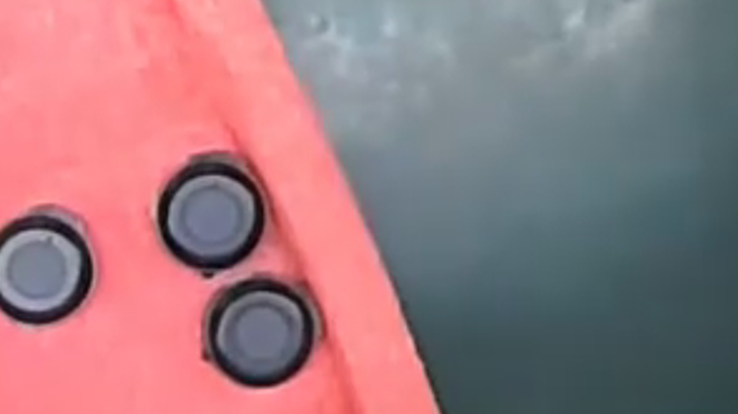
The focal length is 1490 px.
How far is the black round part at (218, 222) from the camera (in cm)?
39.2
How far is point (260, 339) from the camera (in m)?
0.39
